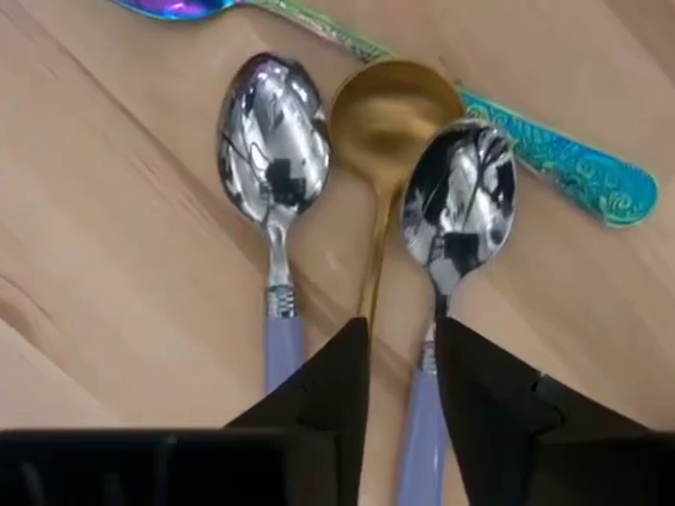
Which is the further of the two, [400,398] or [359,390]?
[400,398]

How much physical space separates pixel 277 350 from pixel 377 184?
65 millimetres

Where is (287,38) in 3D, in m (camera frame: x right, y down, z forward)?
(-0.015, -0.064, 0.137)

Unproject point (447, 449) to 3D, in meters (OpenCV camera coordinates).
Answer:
(0.040, 0.071, 0.162)

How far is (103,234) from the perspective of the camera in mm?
158

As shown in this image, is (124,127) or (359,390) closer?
(359,390)

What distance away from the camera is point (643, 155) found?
5.23 inches

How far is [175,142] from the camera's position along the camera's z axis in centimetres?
14.8

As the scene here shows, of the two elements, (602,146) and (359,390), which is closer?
(359,390)

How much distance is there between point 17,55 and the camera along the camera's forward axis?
148mm

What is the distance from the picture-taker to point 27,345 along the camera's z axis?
6.75 inches

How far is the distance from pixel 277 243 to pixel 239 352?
4.4cm

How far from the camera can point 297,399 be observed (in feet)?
0.216

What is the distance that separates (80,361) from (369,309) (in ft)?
0.353

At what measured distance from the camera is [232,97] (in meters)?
0.141

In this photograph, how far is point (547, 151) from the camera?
13.4 centimetres

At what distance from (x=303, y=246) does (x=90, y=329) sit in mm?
83

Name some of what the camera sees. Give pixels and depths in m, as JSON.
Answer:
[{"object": "gold spoon", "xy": [390, 104], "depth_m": 0.129}, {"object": "teal handle", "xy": [536, 141], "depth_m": 0.133}]
